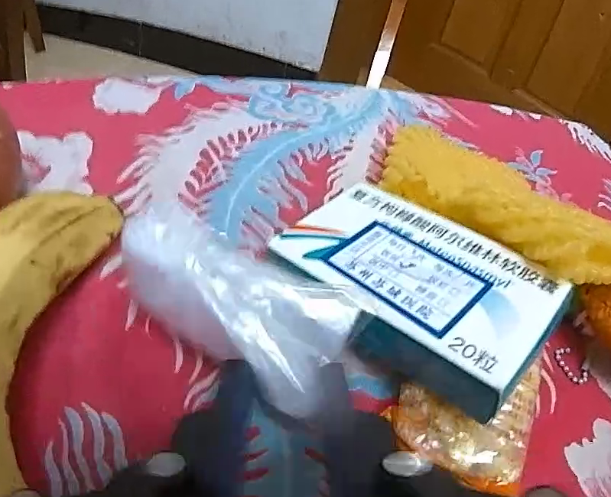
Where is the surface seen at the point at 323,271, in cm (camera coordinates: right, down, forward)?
(0.5, 0.7, 14.1)

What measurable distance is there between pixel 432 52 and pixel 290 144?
141.0cm

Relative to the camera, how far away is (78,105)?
216mm

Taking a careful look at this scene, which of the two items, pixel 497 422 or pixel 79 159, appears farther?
pixel 79 159

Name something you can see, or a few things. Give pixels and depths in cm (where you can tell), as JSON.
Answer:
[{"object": "crumpled clear plastic bag", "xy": [232, 300]}, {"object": "orange snack wrapper", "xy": [462, 430], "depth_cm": 12.4}, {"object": "red flowered tablecloth", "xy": [79, 362], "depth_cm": 12.6}]

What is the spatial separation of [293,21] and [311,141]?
105.6 cm

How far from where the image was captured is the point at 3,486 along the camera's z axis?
0.255ft

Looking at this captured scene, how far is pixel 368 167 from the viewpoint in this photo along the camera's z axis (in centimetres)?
22.7

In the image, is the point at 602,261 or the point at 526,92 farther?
the point at 526,92

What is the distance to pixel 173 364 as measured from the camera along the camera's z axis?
13.5 centimetres

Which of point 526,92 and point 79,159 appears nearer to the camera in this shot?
point 79,159

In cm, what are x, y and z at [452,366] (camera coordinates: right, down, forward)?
(3.7, 3.0, 11.3)

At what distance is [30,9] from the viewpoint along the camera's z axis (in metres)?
1.182

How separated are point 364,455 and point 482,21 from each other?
1.507 m

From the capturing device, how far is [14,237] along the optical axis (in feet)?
0.380

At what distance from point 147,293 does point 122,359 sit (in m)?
0.023

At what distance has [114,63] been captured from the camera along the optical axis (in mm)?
1320

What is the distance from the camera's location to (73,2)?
127.6 centimetres
